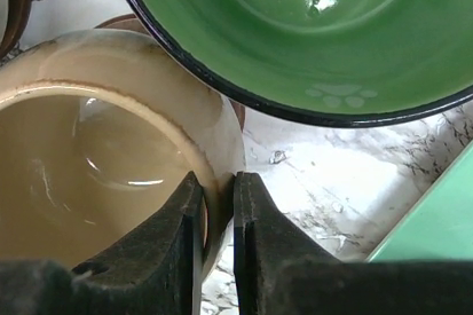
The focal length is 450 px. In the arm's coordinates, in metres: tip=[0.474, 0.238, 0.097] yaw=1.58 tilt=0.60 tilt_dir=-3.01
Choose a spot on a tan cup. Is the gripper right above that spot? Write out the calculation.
Tan cup: pixel (78, 139)
Spot straight below the gripper: (238, 120)
Error right in the picture ≈ -0.066 m
Error up in the picture ≈ -0.001 m
Picture right, in the arm's axes = (cos(yaw), sin(yaw)) = (cos(1.58), sin(1.58)) = (-0.009, 1.000)
Picture up, in the arm's axes = (-sin(yaw), cos(yaw)) = (-1.000, -0.009)
Move = error right × picture right + error up × picture up = -0.066 × (-0.009, 1.000) + (-0.001) × (-1.000, -0.009) = (0.002, -0.066) m
Target = tip + move = (0.474, 0.238) + (0.002, -0.066) = (0.476, 0.172) m
Distance to move = √(0.002² + (-0.066)²) = 0.066 m
Lined up (within 0.02 m)? 0.066 ≥ 0.02, so no
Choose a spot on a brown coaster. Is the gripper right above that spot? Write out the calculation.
Brown coaster: pixel (20, 9)
Spot straight below the gripper: (238, 120)
Error right in the picture ≈ -0.099 m
Error up in the picture ≈ 0.052 m
Picture right, in the arm's axes = (cos(yaw), sin(yaw)) = (cos(1.58), sin(1.58)) = (-0.009, 1.000)
Picture up, in the arm's axes = (-sin(yaw), cos(yaw)) = (-1.000, -0.009)
Move = error right × picture right + error up × picture up = -0.099 × (-0.009, 1.000) + 0.052 × (-1.000, -0.009) = (-0.051, -0.099) m
Target = tip + move = (0.474, 0.238) + (-0.051, -0.099) = (0.423, 0.139) m
Distance to move = √((-0.051)² + (-0.099)²) = 0.111 m
Lined up (within 0.02 m)? 0.111 ≥ 0.02, so no
